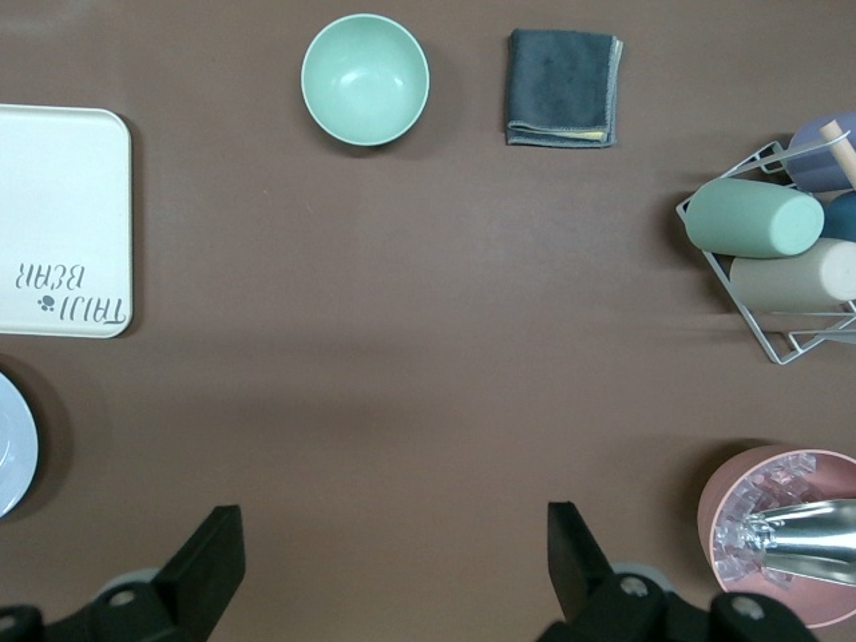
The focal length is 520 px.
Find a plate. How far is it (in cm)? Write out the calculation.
Position in the image: (63, 154)
Edges: (66, 109), (66, 335)
Apparent size = 335 - 109 = 226 px
Actual size ≈ 26.4 cm
Depth = focal length * actual size / apparent size = 520 * 26.4 / 226 = 60.7 cm
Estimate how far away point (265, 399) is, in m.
0.624
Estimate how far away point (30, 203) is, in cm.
60.6
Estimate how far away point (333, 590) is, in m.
0.644
